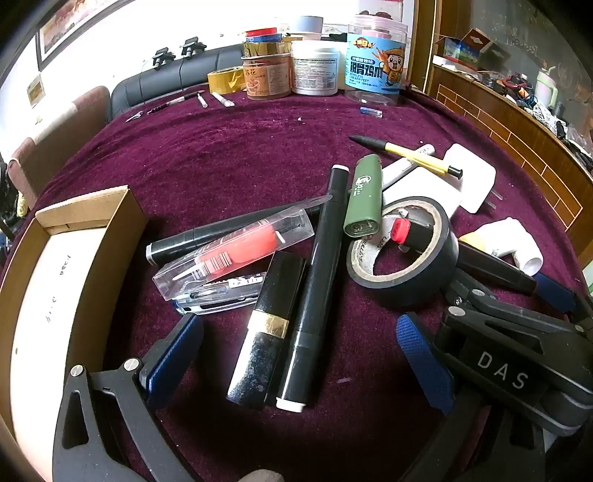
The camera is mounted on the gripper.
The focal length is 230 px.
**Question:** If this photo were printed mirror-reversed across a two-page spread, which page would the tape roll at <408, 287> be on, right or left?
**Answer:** Left

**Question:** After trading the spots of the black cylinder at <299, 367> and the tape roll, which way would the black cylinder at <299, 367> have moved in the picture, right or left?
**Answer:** Right

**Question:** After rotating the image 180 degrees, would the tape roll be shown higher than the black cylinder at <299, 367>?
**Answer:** No

